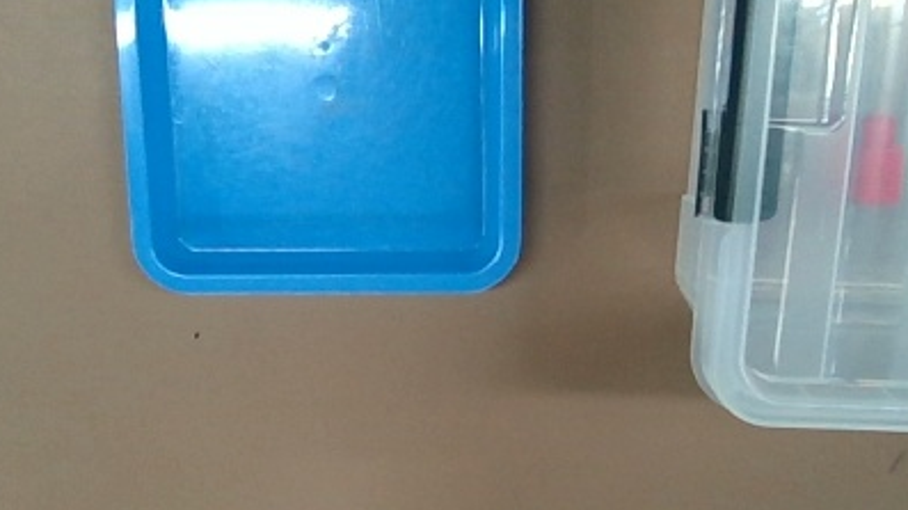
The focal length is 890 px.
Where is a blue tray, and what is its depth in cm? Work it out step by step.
Location: (323, 273)
Edges: (117, 28), (524, 28)
Apparent size = 524 − 117 = 407 px
Physical size ≈ 26.6 cm
Depth = focal length × physical size ÷ apparent size = 890 × 26.6 ÷ 407 = 58.2 cm
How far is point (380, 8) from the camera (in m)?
0.60
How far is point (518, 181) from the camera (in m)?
0.59
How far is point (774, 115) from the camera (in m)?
0.44
